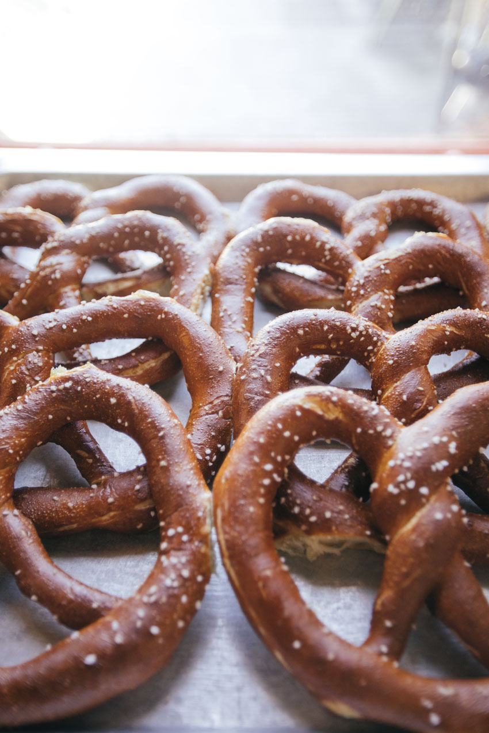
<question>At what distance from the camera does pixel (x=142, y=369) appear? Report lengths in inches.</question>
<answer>13.4 in</answer>
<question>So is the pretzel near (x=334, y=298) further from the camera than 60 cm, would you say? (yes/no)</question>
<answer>No</answer>
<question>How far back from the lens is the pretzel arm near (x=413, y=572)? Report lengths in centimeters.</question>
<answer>26.2 cm</answer>
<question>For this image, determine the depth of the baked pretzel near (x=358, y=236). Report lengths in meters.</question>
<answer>0.382 m</answer>
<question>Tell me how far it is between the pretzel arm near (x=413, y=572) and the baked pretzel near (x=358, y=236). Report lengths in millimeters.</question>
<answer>186 mm</answer>
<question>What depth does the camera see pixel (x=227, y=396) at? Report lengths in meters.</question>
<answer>0.313 m</answer>
